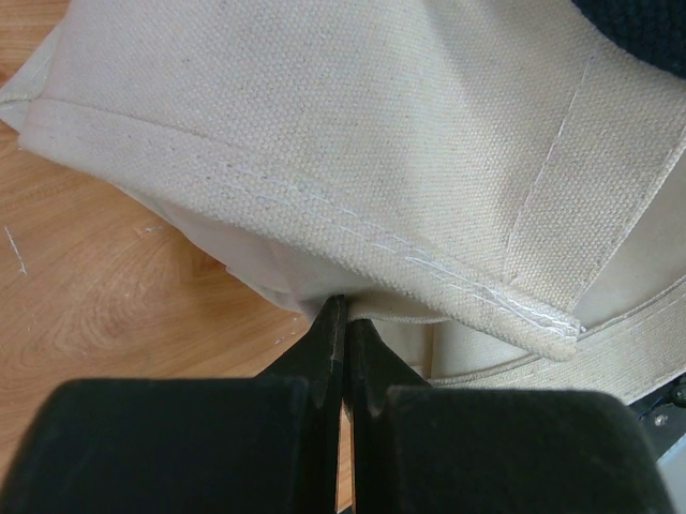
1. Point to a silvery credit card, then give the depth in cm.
I don't see the silvery credit card anywhere in the frame.
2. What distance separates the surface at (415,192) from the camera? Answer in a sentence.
In this image, the depth of the surface at (415,192) is roughly 9.0 centimeters.
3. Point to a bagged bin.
I don't see the bagged bin anywhere in the frame.
